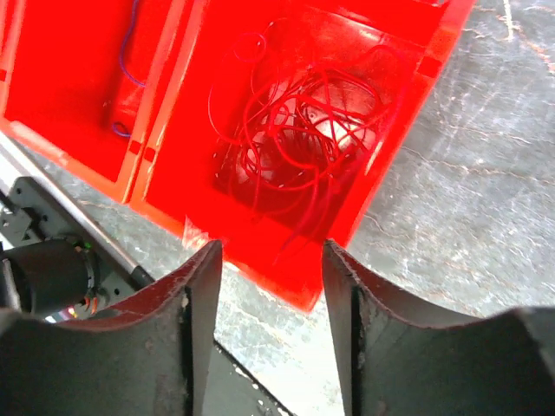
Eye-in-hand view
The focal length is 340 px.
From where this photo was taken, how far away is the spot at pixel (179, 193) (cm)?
Roughly 21.3 centimetres from the viewpoint.
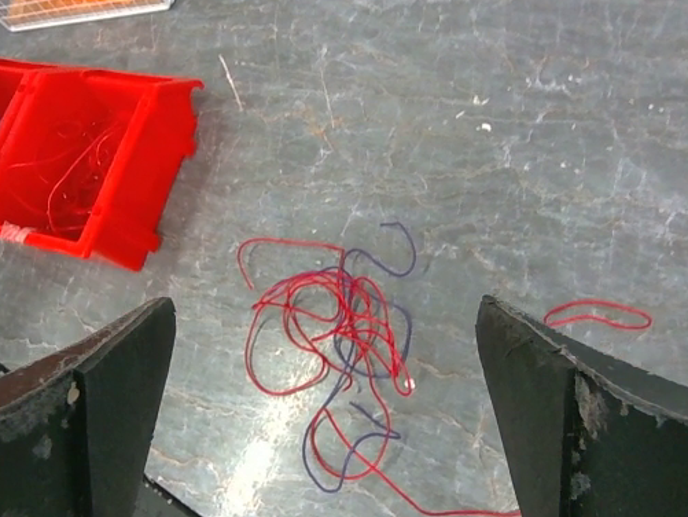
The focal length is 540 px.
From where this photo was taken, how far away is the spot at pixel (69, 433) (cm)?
Roughly 9.0 centimetres from the viewpoint.
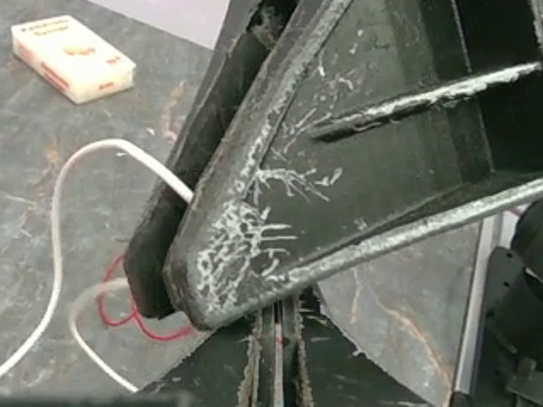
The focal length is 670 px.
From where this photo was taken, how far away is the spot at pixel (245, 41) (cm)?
Roughly 13.3 centimetres from the viewpoint.
